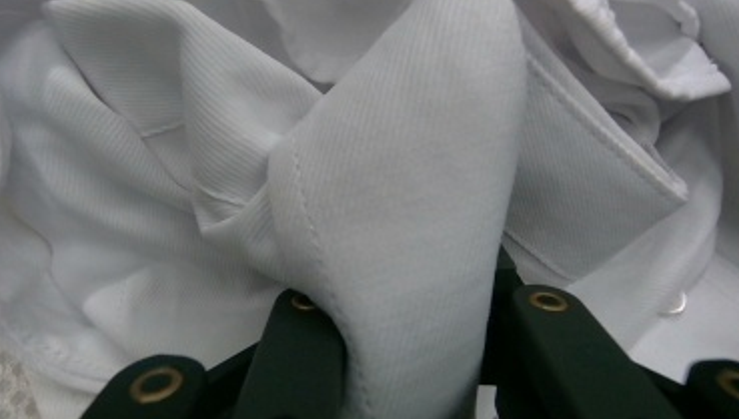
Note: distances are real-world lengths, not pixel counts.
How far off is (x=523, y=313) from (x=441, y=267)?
15 mm

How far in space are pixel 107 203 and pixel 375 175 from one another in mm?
78

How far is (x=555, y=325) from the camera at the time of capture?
67 mm

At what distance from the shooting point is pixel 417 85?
0.236 feet

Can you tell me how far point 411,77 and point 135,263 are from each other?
0.085m

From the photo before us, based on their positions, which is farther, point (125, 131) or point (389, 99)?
point (125, 131)

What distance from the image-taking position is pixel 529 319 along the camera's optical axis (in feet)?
0.227

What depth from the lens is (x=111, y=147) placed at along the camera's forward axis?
0.107 meters

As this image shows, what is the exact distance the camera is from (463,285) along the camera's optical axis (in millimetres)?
73

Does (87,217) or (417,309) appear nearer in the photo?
(417,309)

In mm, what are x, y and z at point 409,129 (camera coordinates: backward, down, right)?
(-73, -13, 7)

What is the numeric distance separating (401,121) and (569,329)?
4.2cm

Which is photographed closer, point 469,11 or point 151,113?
point 469,11

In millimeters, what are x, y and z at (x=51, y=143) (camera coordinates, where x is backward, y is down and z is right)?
(-111, -17, -83)

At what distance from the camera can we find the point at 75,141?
0.109 metres

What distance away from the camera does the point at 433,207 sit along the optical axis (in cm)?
7.3

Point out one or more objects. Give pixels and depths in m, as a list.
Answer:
- white shirt [237,173]: 0.092 m

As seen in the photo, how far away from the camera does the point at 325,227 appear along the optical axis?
0.074 metres
